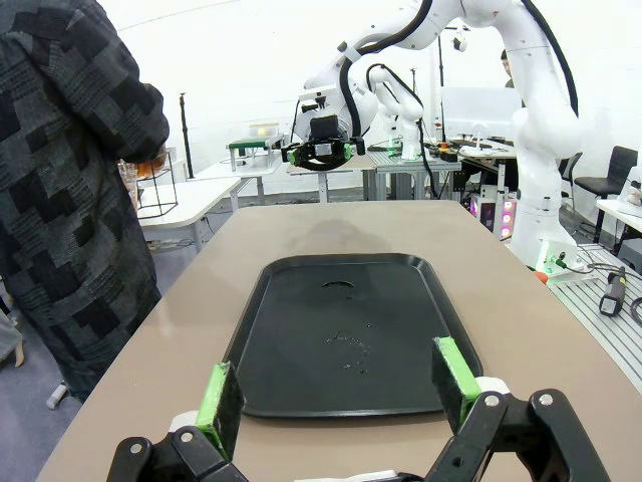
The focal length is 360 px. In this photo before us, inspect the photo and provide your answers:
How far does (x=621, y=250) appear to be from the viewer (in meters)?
1.501

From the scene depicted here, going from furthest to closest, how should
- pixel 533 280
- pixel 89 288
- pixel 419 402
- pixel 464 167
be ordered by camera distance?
1. pixel 464 167
2. pixel 533 280
3. pixel 89 288
4. pixel 419 402

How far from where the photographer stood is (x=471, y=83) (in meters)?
3.052

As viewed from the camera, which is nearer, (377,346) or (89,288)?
(377,346)

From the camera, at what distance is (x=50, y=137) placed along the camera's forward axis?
0.363 m

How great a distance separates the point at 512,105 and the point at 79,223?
2.361 metres

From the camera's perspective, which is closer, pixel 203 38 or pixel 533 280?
pixel 533 280

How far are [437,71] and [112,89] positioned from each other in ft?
10.893

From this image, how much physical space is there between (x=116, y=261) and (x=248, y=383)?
30.1cm

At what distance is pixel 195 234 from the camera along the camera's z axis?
109.6cm

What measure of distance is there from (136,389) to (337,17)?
3523 mm

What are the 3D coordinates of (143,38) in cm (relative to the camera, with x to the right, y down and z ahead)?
(-187.7, -219.3, 306.2)

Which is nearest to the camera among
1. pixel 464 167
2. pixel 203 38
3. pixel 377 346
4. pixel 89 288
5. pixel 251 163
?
pixel 377 346

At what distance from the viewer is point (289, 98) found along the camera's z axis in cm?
330.3

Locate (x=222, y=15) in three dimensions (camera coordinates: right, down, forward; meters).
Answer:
(-0.983, -2.273, 2.975)

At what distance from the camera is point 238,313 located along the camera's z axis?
47.7cm

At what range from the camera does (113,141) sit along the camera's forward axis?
46.1 centimetres

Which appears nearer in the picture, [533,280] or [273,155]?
[533,280]

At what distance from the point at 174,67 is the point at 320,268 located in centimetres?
355.4

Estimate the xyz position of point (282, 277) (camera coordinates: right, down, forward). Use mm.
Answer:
(-63, 48, 568)

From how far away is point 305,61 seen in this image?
10.336ft

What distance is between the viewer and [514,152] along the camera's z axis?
2.250m

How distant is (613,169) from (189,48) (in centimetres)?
397.7
